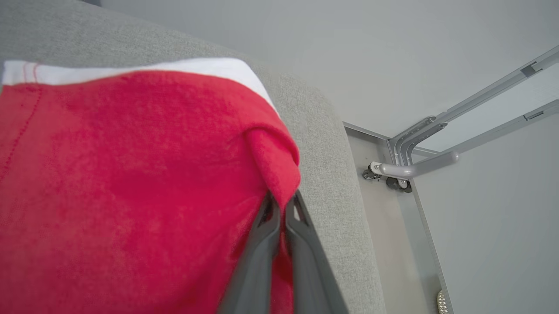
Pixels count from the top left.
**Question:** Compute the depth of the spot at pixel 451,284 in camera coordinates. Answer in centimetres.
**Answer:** 62.0 cm

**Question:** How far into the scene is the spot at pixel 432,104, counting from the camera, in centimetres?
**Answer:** 69.3 cm

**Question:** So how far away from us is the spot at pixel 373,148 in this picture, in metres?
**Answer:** 0.866 m

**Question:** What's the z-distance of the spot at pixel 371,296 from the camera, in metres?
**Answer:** 0.201 m

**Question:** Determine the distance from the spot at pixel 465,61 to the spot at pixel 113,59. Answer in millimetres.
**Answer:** 752 mm

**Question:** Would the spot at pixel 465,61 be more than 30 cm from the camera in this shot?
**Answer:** yes

